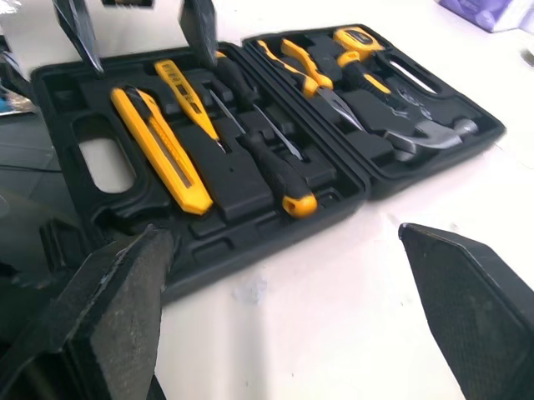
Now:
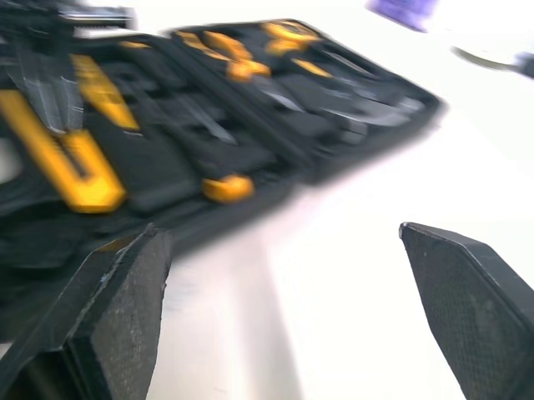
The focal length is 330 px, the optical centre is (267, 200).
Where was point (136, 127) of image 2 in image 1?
[216, 137]
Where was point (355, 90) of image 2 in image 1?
[414, 109]
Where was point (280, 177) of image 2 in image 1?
[341, 194]
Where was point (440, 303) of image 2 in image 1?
on the gripper
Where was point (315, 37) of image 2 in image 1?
[381, 47]
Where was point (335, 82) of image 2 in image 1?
[396, 99]
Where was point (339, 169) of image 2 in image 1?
[395, 190]
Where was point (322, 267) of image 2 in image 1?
[373, 280]
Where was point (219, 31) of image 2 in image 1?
[287, 39]
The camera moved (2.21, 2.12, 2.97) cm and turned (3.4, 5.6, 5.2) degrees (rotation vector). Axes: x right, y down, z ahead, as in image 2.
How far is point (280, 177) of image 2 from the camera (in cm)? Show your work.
Same point in image 1: (341, 194)
Lens distortion: small
With the camera's turn undone = (341, 194) rotated by (-3.4, -5.6, -5.2) degrees = (308, 208)
Parallax in y = 208 - 177 = 31 px
Pixels from centre = 208 - 200 = 8 px
Depth = (focal length × move down - pixels from centre × move ahead) / parallax = (330 × 2.12 - 8 × 2.97) / 31 = (699.6 - 23.76) / 31 = 675.84 / 31 = 21.8 cm
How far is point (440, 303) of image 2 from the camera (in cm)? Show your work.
Same point in image 1: it moves with the camera, so can't triangulate
Depth ≈ 8.0 cm
